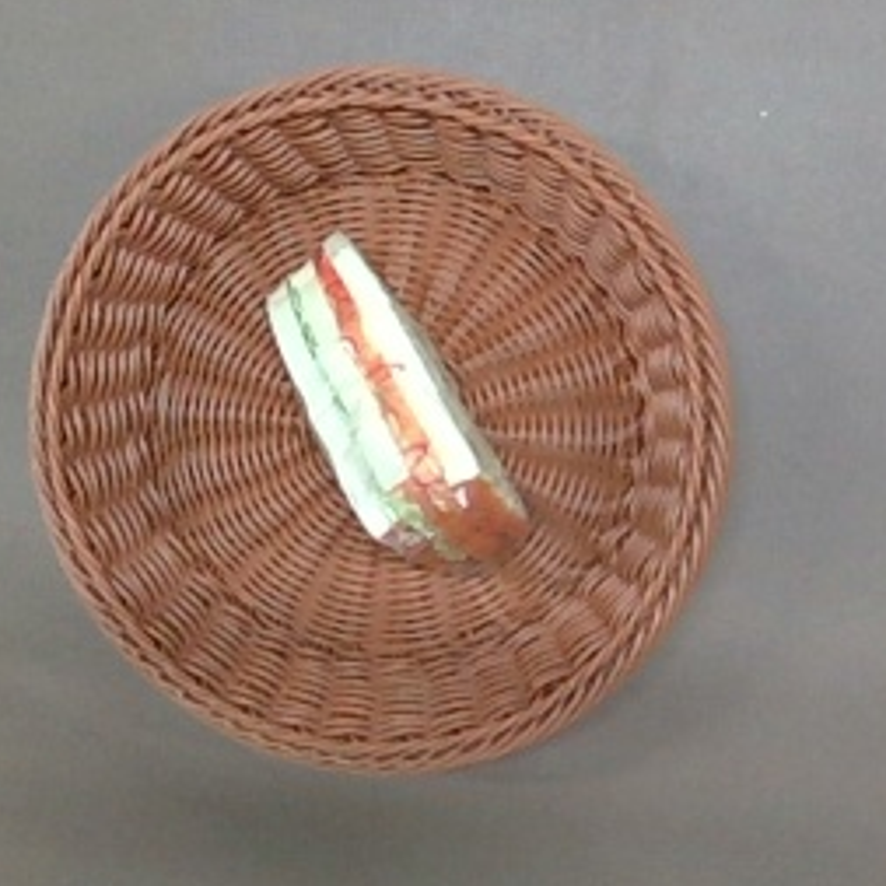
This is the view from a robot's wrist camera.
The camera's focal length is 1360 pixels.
The round reddish-brown basket at [176, 516] is approximately 29.0 centimeters in width.
In this photo, of the round reddish-brown basket at [176, 516] and the sandwich at [383, 411], the one closer to the camera is the sandwich.
